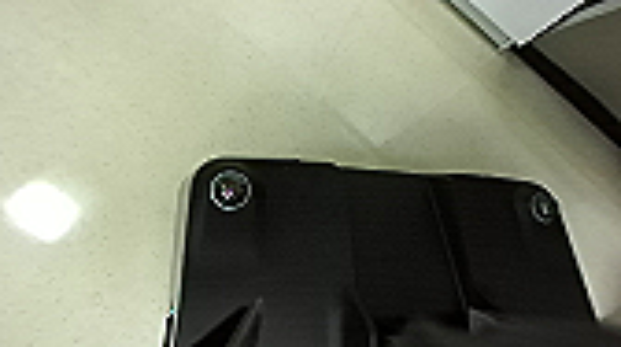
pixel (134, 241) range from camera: 67cm.
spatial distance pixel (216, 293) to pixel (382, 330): 21cm.
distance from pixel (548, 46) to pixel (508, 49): 13cm.
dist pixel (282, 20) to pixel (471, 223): 73cm.
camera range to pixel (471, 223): 53cm.
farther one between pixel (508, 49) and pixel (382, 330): Pixel (508, 49).
